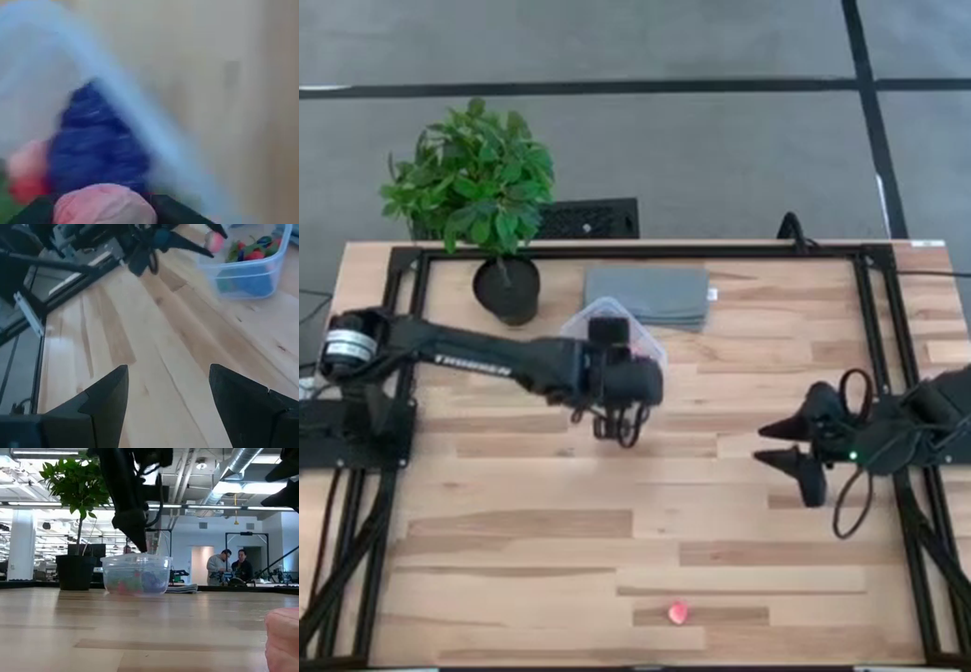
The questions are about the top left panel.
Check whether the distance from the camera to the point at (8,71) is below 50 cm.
yes
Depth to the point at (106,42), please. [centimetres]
The point at (106,42) sits about 22.0 cm away.
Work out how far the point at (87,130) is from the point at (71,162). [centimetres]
approx 1.5 cm
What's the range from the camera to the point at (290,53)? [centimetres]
It's 19.5 cm away.
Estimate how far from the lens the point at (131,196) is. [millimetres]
94 mm or so.
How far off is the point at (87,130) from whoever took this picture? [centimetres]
Maybe 17.0 cm.
